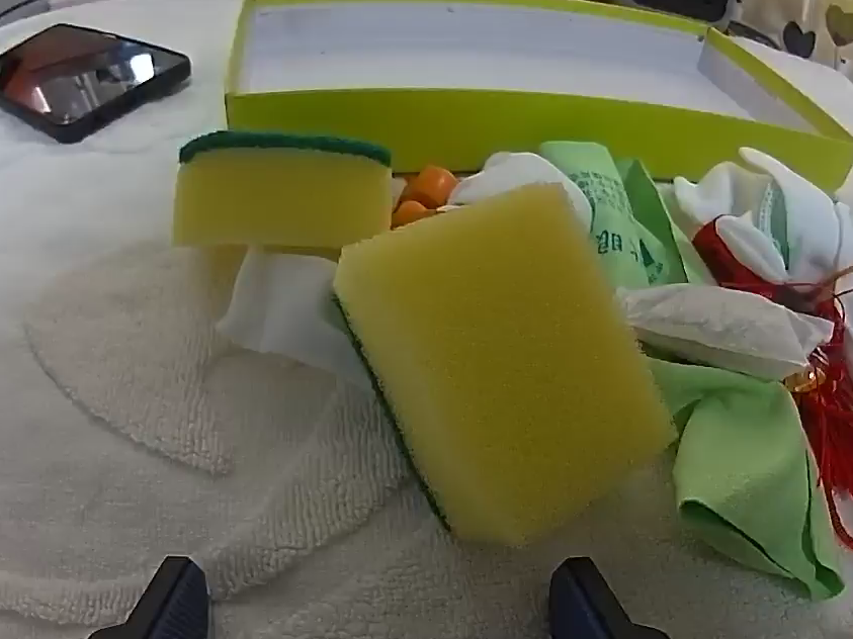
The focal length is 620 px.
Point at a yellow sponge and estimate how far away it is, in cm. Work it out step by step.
Pixel: (511, 374)
Edge pixels: (437, 214), (575, 513)
Apparent span = sqrt((575 - 437)**2 + (513 - 214)**2) = 329 px
Actual span ~ 6.0 cm
Distance = focal length * actual span / apparent span = 620 * 6.0 / 329 = 11.3 cm
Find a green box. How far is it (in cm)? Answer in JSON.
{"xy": [381, 46], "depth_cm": 29.0}
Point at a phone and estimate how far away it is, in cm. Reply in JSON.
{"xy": [67, 82], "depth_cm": 25.6}
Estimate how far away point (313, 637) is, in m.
0.113
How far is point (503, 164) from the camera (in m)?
0.168
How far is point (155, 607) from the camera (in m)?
0.095
